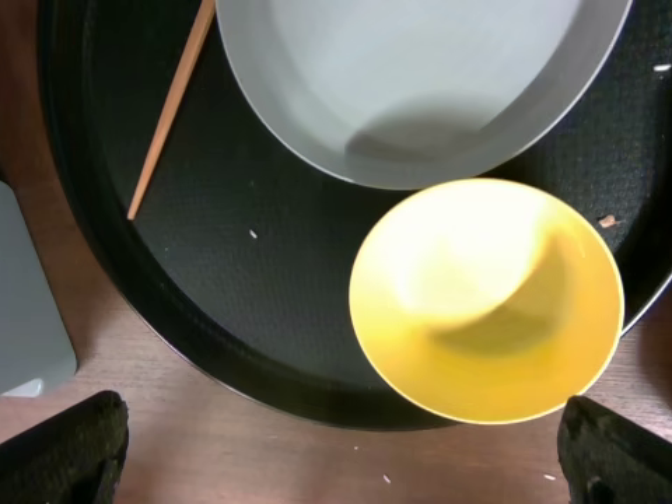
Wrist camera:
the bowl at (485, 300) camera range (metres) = 0.247
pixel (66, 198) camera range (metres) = 0.310
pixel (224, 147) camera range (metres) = 0.278
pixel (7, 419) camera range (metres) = 0.448
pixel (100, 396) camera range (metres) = 0.088
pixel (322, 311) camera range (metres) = 0.293
